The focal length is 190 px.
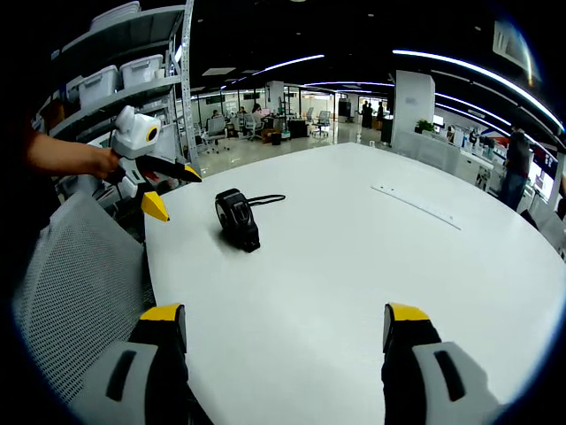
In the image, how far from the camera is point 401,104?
11.835ft

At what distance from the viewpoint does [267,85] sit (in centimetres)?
501.4

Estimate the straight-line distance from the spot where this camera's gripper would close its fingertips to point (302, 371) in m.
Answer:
0.10

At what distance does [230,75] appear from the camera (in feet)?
14.51

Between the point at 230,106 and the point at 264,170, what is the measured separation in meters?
6.02

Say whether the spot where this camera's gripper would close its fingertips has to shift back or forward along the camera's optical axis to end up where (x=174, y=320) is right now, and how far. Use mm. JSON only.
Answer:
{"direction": "back", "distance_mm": 46}

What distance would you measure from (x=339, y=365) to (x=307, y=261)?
6.40 inches

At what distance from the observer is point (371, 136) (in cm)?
465.6

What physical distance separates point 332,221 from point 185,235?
30.1 cm

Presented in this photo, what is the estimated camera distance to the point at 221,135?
447.4cm

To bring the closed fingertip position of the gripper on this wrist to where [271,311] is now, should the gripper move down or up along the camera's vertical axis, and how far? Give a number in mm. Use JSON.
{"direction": "down", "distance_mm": 52}

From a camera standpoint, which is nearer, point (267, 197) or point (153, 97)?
point (267, 197)

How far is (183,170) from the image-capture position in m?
0.31

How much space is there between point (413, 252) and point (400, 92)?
18.024 feet

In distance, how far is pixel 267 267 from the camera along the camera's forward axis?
0.27 metres

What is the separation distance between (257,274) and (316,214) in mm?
187

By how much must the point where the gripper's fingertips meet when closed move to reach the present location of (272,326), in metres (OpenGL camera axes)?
(-0.020, -0.064, -0.069)

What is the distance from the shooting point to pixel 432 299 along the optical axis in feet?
0.63

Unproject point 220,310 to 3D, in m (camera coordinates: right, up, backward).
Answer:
(-0.085, -0.118, -0.211)

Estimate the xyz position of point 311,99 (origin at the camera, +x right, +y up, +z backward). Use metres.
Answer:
(0.841, 3.914, -5.190)

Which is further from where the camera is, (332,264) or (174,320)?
(332,264)

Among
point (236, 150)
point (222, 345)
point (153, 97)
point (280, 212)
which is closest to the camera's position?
point (222, 345)

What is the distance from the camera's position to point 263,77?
194.85 inches

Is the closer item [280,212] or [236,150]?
[280,212]

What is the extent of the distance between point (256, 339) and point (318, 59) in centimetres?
591.3

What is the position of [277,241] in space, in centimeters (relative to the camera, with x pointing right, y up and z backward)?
(-1.5, -3.9, -32.5)

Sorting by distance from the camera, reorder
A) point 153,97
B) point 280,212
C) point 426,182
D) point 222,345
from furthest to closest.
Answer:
point 153,97
point 426,182
point 280,212
point 222,345
